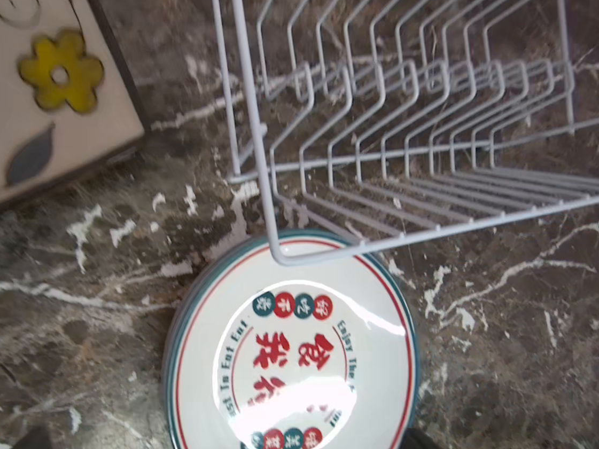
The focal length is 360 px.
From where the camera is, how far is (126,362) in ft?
0.775

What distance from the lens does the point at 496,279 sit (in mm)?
413

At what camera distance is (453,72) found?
40.0 centimetres

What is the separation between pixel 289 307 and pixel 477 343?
0.732ft

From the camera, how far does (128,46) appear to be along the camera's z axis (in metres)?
0.250

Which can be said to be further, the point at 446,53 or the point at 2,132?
the point at 446,53

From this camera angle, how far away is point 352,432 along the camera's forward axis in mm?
293

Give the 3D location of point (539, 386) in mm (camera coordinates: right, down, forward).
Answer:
(246, 163, 434)

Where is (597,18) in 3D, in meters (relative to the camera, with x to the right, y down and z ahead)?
(0.331, -0.219, 0.507)

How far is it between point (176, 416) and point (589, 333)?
474 mm

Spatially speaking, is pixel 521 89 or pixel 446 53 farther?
pixel 521 89

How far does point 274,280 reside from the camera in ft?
0.886

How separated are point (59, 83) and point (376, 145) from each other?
0.856 feet

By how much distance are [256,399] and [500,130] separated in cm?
35.4

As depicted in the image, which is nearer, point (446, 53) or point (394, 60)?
point (394, 60)

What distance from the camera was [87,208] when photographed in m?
0.230

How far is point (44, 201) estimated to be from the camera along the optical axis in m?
0.217

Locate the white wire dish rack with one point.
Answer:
[444,106]
